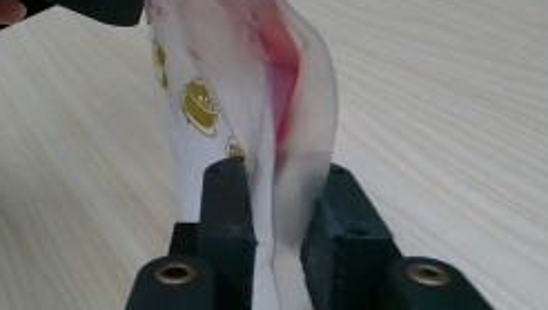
Order the spot at <366, 47> and the spot at <47, 212> by distance to the camera: which is closest?
a. the spot at <47, 212> b. the spot at <366, 47>

a

Hey, which is nearer the camera, the spot at <96, 54> or the spot at <388, 179>?
a. the spot at <96, 54> b. the spot at <388, 179>

b

Distance, the spot at <96, 54> to the spot at <70, 195>?
a. 1.4 cm b. 6.7 cm c. 3.1 cm d. 14.5 cm

d

Depth to the spot at <509, 101>, please.
a. 29.1 cm b. 13.5 cm

a

Quick one: depth of the spot at <341, 103>?
a. 14.1 cm b. 30.3 cm c. 6.6 cm d. 65.0 cm

b

